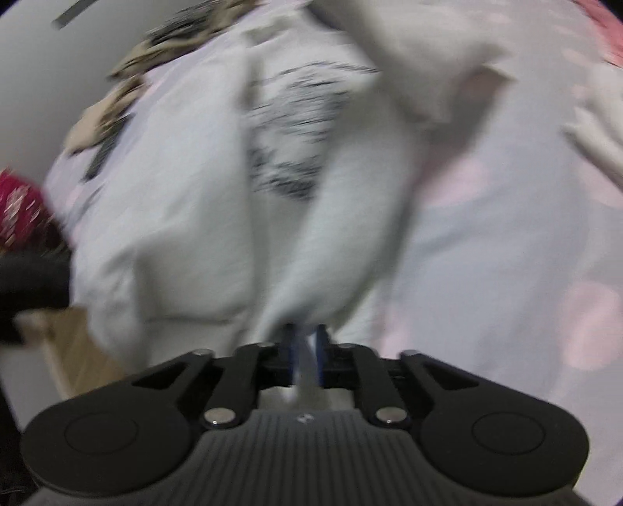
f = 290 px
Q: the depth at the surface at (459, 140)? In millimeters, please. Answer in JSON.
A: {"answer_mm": 220}
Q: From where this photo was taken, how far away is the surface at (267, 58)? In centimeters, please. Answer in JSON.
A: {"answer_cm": 34.0}
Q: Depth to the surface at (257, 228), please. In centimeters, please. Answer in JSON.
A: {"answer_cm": 22.8}
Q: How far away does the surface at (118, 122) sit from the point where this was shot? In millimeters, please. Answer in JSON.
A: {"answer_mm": 508}
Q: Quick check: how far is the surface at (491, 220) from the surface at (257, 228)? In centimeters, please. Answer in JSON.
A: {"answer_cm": 18.6}
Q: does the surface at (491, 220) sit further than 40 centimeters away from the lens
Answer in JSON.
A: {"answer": false}
